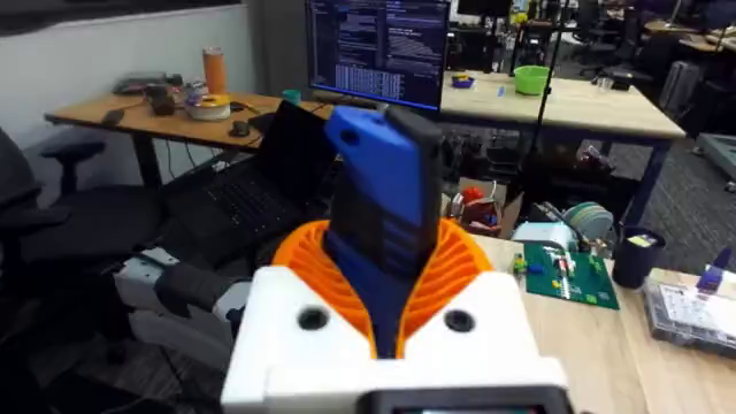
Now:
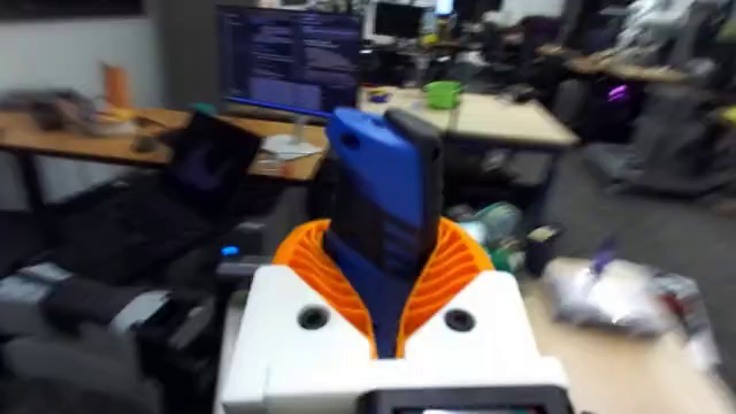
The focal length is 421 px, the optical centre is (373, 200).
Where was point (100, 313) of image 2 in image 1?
[203, 300]
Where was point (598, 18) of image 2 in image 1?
out of view
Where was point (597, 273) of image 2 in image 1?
[703, 287]
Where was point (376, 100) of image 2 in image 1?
[459, 86]
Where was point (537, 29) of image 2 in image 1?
[641, 5]
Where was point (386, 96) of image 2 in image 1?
[471, 81]
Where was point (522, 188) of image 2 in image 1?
[621, 183]
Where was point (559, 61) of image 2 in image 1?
[668, 41]
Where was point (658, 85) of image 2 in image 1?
out of view
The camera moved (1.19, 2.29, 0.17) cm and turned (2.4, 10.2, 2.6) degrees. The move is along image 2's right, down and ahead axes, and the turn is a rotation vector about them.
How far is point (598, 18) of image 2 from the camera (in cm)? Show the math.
Same point in image 1: out of view, so can't triangulate
Depth ≈ 472.5 cm
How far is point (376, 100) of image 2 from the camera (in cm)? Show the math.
Same point in image 1: (459, 86)
Lens distortion: small
Corrected for the turn = (459, 86) rotated by (-2.4, -10.2, -2.6) degrees = (378, 105)
Disparity in y = 105 − 100 = 5 px, too small to triangulate
Depth ≈ 237.2 cm
